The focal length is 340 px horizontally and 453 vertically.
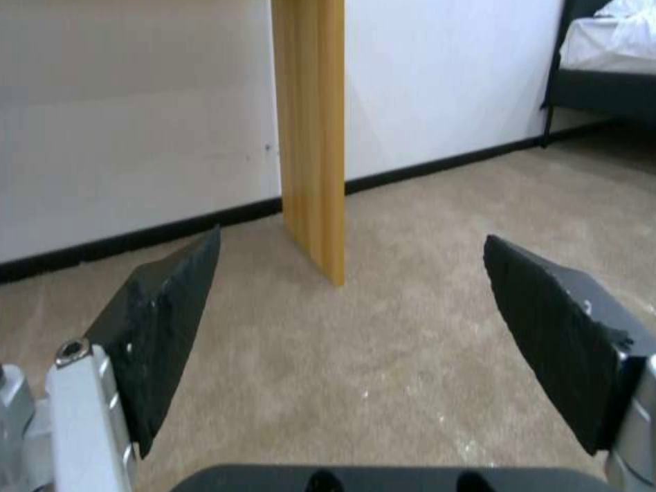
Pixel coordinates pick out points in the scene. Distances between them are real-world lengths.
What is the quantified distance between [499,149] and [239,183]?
1374mm

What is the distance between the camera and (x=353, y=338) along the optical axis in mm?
768

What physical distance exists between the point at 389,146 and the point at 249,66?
2.058 ft

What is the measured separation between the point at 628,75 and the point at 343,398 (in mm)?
1810

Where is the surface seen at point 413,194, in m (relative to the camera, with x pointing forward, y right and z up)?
(1.402, 0.355, 0.160)

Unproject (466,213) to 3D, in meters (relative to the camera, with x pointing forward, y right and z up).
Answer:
(1.265, 0.519, 0.092)

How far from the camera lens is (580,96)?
1.728m

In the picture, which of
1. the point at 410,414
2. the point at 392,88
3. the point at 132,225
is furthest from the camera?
the point at 392,88

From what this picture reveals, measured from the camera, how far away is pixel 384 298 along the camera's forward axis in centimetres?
87.7

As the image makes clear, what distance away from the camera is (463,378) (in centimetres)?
67.4

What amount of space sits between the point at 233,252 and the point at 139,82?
0.472m

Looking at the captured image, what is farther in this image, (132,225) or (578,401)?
(132,225)

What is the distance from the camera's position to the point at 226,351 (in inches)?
29.32

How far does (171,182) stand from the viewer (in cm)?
110.5

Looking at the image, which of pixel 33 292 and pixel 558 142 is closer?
pixel 33 292

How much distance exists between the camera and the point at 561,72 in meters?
1.779

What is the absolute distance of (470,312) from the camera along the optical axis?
0.828 metres

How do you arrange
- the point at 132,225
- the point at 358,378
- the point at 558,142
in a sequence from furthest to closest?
the point at 558,142
the point at 132,225
the point at 358,378

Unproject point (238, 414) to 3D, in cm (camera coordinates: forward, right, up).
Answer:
(62.1, -16.6, -23.4)

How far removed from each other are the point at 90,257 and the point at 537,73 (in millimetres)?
2123

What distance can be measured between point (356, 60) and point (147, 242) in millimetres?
891

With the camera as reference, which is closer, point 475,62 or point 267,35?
point 267,35

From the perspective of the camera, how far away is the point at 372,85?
133.9cm
